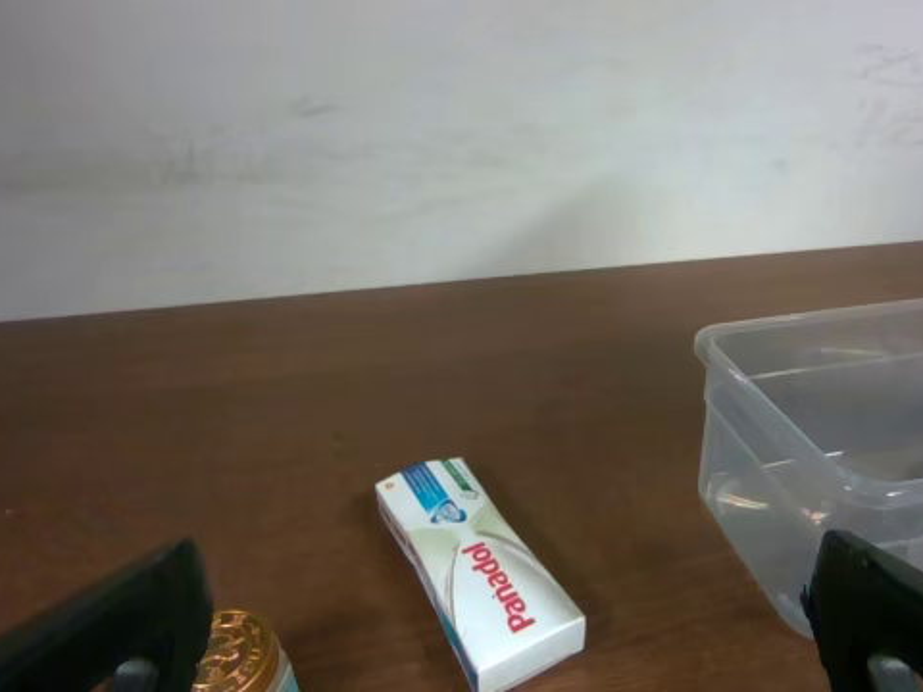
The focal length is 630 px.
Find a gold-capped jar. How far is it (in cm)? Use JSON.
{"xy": [247, 666], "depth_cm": 21.4}
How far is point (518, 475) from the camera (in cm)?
37.8
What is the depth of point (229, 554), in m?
0.33
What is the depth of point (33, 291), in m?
0.57
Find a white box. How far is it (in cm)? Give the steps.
Location: (510, 616)
Endpoints: (429, 593), (523, 544)
Span in the image = √((523 - 429)² + (593 - 544)²) = 106 px
Actual span ≈ 4.8 cm
Depth = focal length · actual span / span in the image = 630 · 4.8 / 106 = 28.5 cm
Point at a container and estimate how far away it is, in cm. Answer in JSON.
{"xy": [862, 393], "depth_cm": 36.1}
